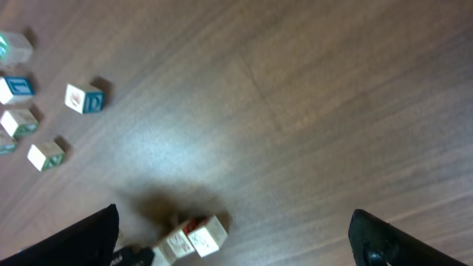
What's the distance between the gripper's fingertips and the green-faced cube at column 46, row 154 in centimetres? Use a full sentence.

The separation between the fingertips and the green-faced cube at column 46, row 154 measures 37.6 centimeters.

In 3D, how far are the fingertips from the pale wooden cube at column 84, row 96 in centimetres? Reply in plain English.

Distance from the fingertips to the pale wooden cube at column 84, row 96: 29.1 centimeters.

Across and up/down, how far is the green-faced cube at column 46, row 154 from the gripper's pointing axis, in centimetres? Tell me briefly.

Move the gripper 27.8 centimeters left and 10.4 centimeters down.

